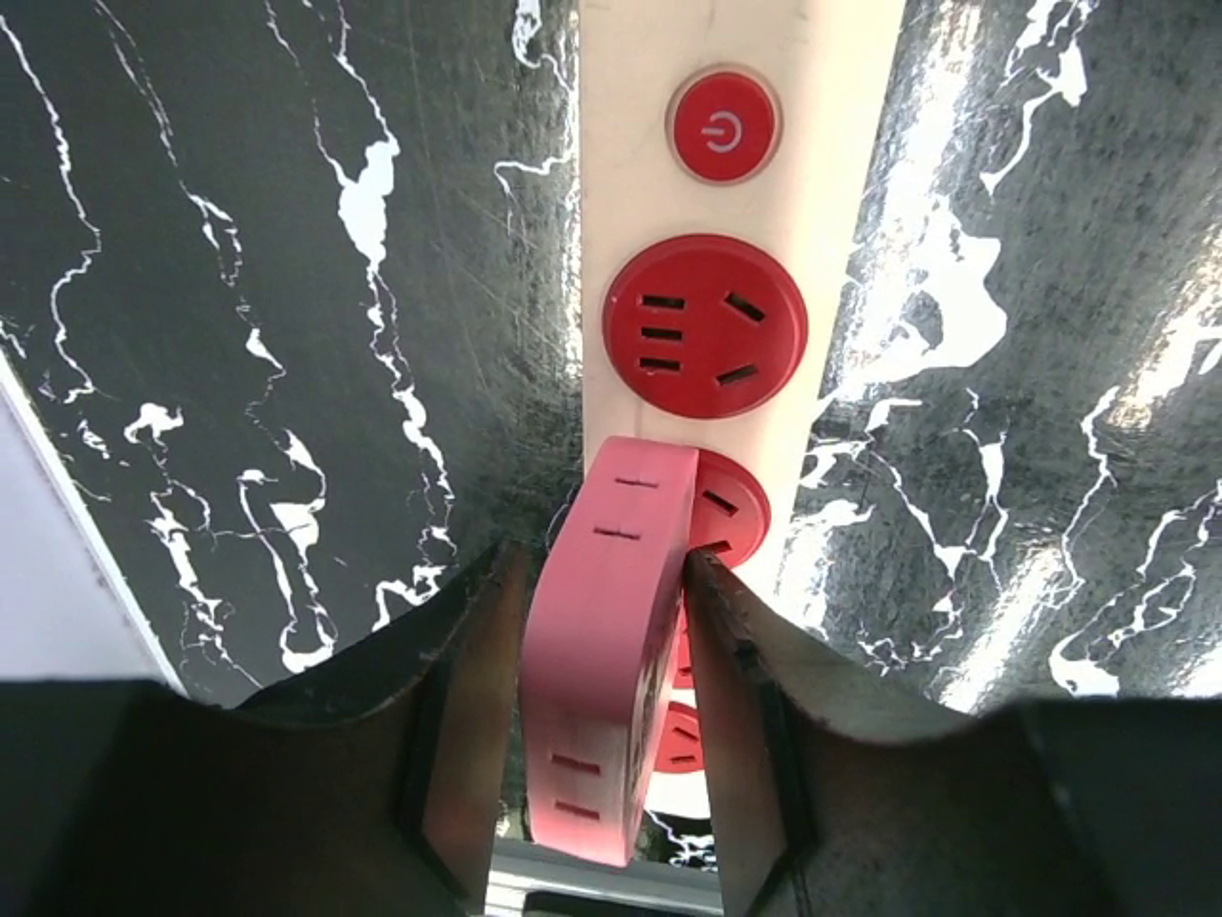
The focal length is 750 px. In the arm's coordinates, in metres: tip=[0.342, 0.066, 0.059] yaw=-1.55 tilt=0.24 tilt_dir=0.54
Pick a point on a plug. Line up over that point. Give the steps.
Plug: at (608, 660)
Where the gripper would land: (604, 562)
Gap right in the picture ~ 0.005 m
Gap up in the picture ~ 0.018 m (measured in the arm's xy plane; from this camera angle, the point appears below the landing spot)
Picture right, in the arm's axes = (cos(yaw), sin(yaw)) = (cos(-1.55), sin(-1.55)) = (0.021, -1.000)
Picture up, in the arm's axes = (-sin(yaw), cos(yaw)) = (1.000, 0.021)
Move = gap right * picture right + gap up * picture up = 0.005 * (0.021, -1.000) + 0.018 * (1.000, 0.021) = (0.018, -0.005) m
Goal = tip + move = (0.342, 0.066) + (0.018, -0.005) = (0.360, 0.061) m
Length of the move = sqrt(0.018**2 + (-0.005)**2) = 0.019 m
Lined up before moving (within 0.02 m)? 0.019 < 0.02, so yes
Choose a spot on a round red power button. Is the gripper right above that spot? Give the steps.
Round red power button: at (724, 127)
Where the gripper would land: (604, 562)
Gap right in the picture ~ 0.016 m
Gap up in the picture ~ 0.079 m
Picture right, in the arm's axes = (cos(yaw), sin(yaw)) = (cos(-1.55), sin(-1.55)) = (0.021, -1.000)
Picture up, in the arm's axes = (-sin(yaw), cos(yaw)) = (1.000, 0.021)
Move = gap right * picture right + gap up * picture up = 0.016 * (0.021, -1.000) + 0.079 * (1.000, 0.021) = (0.079, -0.014) m
Goal = tip + move = (0.342, 0.066) + (0.079, -0.014) = (0.421, 0.052) m
Length of the move = sqrt(0.079**2 + (-0.014)**2) = 0.080 m
Lined up (within 0.02 m)? 0.080 >= 0.02, so no
